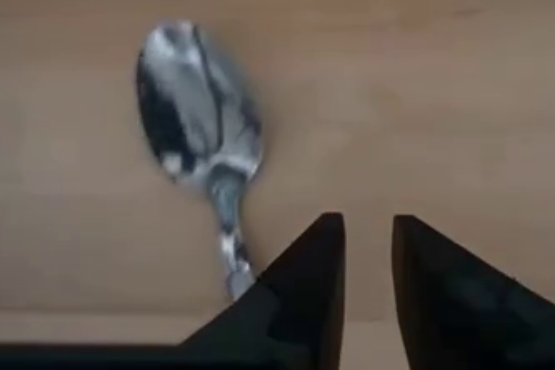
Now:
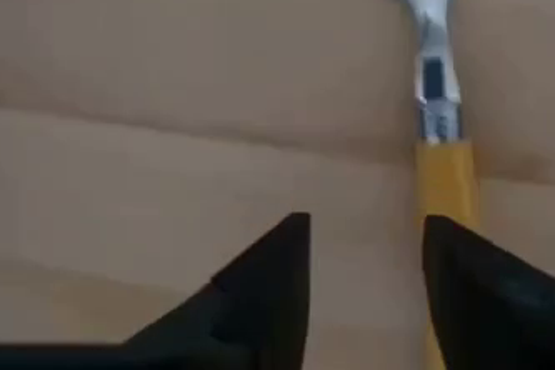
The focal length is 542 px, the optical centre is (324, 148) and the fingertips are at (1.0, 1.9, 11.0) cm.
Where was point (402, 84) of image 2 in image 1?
[212, 261]
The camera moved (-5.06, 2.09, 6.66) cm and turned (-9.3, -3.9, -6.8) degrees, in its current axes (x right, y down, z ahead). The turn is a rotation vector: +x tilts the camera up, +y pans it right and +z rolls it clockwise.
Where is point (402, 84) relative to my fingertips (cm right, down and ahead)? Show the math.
Match in image 1: (212, 261)
Lens distortion: small
With the camera's turn undone = (212, 261) rotated by (9.3, 3.9, 6.8) degrees = (245, 159)
Parallax in x = 245 − 402 = -157 px
Pixels from centre = 245 − 324 = -79 px
Depth = (focal length × move right − pixels from centre × move ahead) ÷ parallax = (542 × (-5.06) − (-79) × 6.66) ÷ (-157) = (-2742.52 − (-526.14)) ÷ (-157) = -2216.38 ÷ (-157) = 14.1 cm
Right of the camera = (x − centre x) × depth ÷ focal length = (402 − 324) × 14.1 ÷ 542 = 2.0 cm
Down from the camera = (y − centre y) × depth ÷ focal length = (84 − 148) × 14.1 ÷ 542 = -1.7 cm
From the fingertips = (right, down, depth) − fingertips = (2.0, -1.7, 14.1) − (1.0, 1.9, 11.0) = (1.0, -3.6, 3.1) cm
If I closed now, would that point be between the fingertips? no
